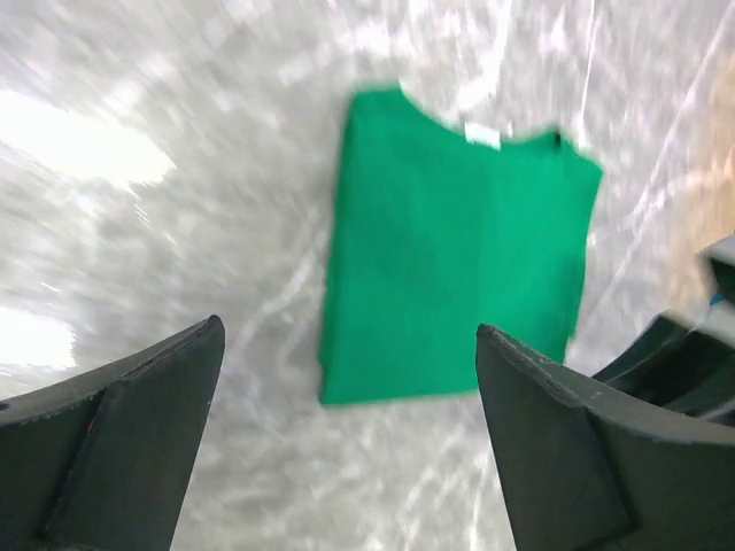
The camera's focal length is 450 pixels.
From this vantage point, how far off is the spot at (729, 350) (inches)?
About 9.9 inches.
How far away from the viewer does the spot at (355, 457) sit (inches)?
About 13.5 inches.
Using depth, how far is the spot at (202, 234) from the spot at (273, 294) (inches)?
About 2.3 inches.
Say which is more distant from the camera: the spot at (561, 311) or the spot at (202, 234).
The spot at (561, 311).
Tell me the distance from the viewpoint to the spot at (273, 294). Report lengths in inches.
About 11.6 inches.
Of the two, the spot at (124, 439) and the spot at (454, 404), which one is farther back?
The spot at (454, 404).
